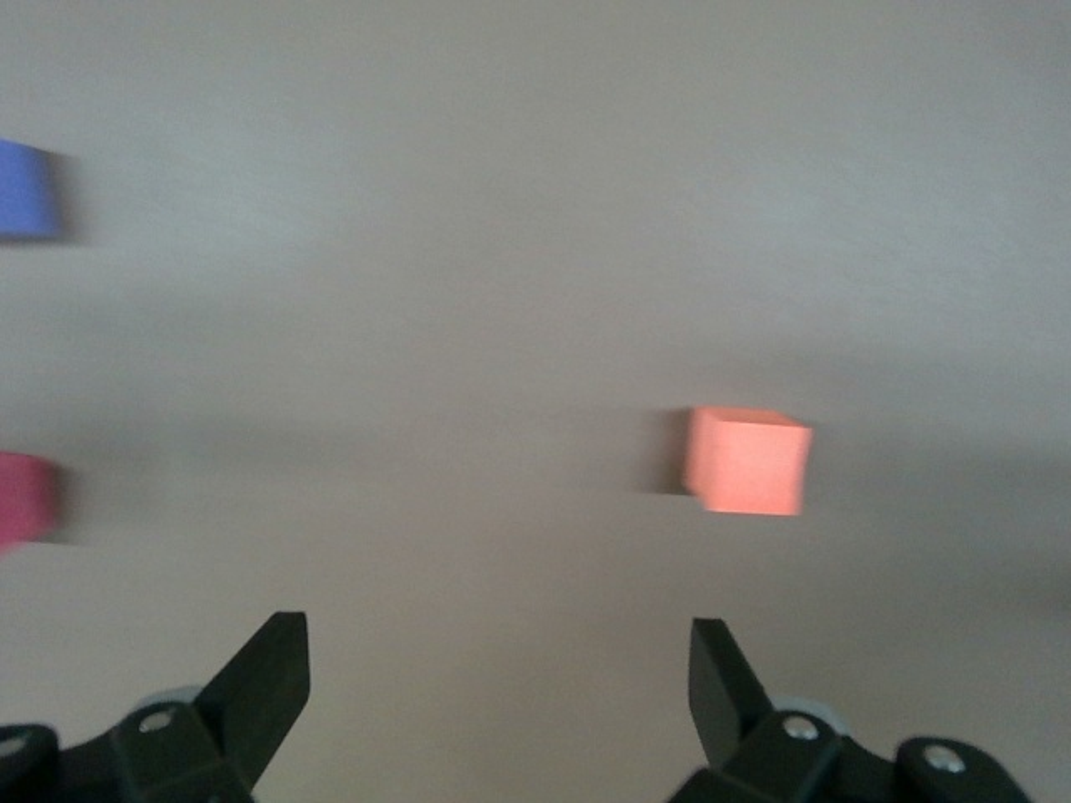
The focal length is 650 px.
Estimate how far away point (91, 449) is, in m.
0.482
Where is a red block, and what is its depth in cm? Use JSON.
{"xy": [27, 477], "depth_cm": 47.0}
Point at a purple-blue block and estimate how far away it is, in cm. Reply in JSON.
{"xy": [27, 204], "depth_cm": 42.8}
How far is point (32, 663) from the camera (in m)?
0.516
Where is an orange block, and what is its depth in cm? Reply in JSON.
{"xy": [745, 467], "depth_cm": 44.3}
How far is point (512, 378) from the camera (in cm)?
47.9
